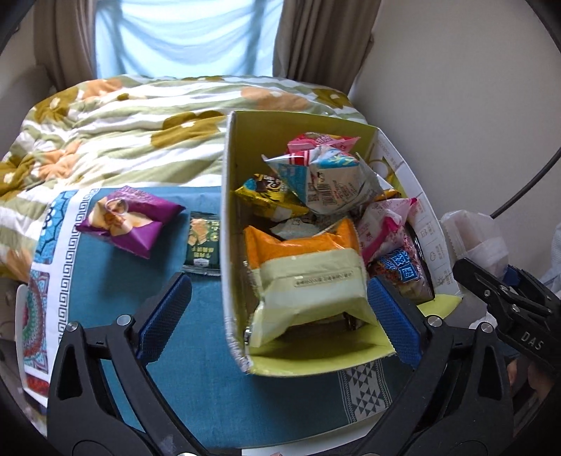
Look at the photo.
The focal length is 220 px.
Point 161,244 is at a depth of 292 mm.
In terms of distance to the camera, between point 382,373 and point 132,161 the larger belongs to point 132,161.
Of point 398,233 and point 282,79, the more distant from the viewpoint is point 282,79.
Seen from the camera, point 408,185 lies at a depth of 291 mm.
